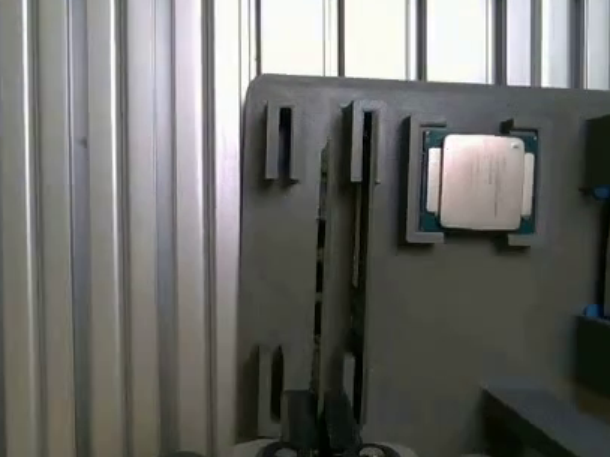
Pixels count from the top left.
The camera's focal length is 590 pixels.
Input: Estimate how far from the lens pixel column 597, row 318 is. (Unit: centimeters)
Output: 28.1
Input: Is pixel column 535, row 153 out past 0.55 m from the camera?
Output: no
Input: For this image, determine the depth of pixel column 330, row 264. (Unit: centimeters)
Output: 26.9
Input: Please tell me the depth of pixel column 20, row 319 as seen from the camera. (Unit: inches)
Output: 10.3
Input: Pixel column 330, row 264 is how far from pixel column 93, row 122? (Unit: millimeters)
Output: 127
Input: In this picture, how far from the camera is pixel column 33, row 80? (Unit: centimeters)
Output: 26.5
